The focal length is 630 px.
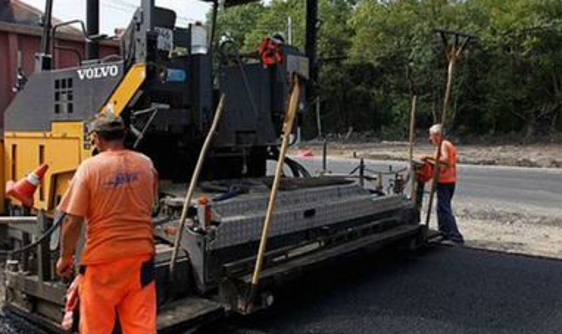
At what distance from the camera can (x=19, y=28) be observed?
6.66 metres

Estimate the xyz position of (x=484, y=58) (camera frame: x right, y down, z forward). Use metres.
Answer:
(10.18, -5.43, 30.75)

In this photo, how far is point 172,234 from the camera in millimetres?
3811

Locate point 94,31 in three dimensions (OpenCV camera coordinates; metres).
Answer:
(-1.38, -1.01, 4.97)

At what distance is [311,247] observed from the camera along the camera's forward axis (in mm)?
4414

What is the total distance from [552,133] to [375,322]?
89.6ft

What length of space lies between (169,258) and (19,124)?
222cm

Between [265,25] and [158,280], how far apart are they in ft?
102

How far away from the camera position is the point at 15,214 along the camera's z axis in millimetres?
5473

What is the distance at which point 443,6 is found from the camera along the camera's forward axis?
32.7 m

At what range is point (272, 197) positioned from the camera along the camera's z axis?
3.64 meters

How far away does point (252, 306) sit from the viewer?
12.1ft

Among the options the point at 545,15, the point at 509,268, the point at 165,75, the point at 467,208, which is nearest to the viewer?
the point at 165,75

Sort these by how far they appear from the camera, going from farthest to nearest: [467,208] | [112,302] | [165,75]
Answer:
[467,208] > [165,75] > [112,302]

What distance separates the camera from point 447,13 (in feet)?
106

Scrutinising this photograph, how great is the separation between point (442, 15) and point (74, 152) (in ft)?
101

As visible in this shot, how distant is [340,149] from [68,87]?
24359mm

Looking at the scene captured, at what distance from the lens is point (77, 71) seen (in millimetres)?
4551

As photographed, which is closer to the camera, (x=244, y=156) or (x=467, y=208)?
(x=244, y=156)

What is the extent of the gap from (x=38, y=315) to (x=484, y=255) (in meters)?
3.95

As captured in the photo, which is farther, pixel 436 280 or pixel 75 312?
pixel 436 280

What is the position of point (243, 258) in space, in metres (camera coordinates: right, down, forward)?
(-0.23, 0.57, 3.88)
